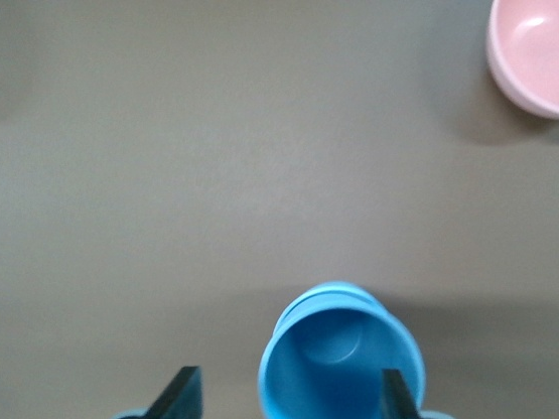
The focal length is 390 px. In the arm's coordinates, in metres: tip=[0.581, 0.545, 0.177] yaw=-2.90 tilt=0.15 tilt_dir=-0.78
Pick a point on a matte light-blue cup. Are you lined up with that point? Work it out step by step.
Matte light-blue cup: at (335, 337)
Where the gripper would land: (321, 316)
Gap right in the image ≈ 0.012 m
Gap up in the image ≈ -0.017 m
Image right, in the arm's axes = (cos(yaw), sin(yaw)) = (cos(-2.90), sin(-2.90)) = (-0.971, -0.239)
Image up, in the arm's axes = (-sin(yaw), cos(yaw)) = (0.239, -0.971)
Move = gap right × image right + gap up × image up = 0.012 × (-0.971, -0.239) + (-0.017) × (0.239, -0.971) = (-0.016, 0.014) m
Goal = tip + move = (0.581, 0.545) + (-0.016, 0.014) = (0.565, 0.559) m
Length of the move = √((-0.016)² + 0.014²) = 0.021 m
Lined up (within 0.02 m)? 0.021 ≥ 0.02, so no
